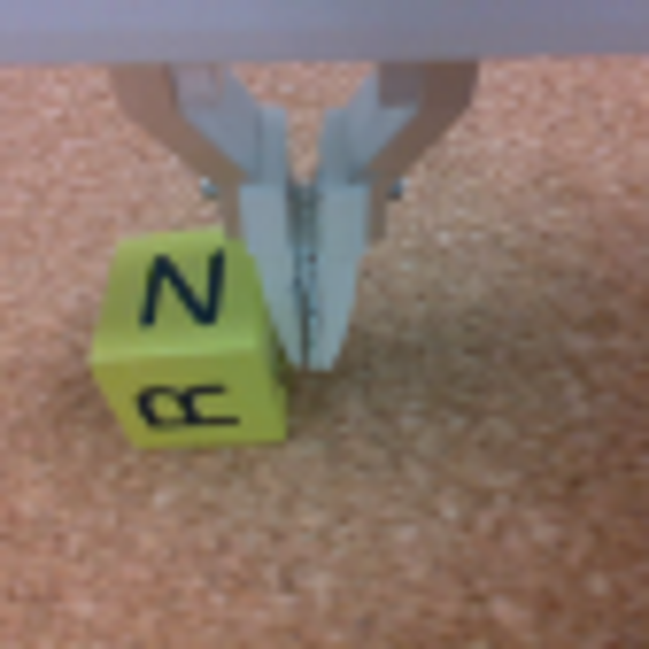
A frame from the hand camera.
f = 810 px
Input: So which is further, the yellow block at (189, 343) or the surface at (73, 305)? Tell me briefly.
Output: The surface at (73, 305) is more distant.
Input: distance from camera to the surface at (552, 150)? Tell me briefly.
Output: Maybe 234 millimetres.
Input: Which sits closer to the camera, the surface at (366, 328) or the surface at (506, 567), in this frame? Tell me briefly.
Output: The surface at (506, 567) is closest.
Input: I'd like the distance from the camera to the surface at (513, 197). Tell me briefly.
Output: The camera is 223 millimetres from the surface at (513, 197).
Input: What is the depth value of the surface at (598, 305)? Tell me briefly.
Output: I'd estimate 196 millimetres.
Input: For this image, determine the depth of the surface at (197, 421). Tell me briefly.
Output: I'd estimate 189 millimetres.
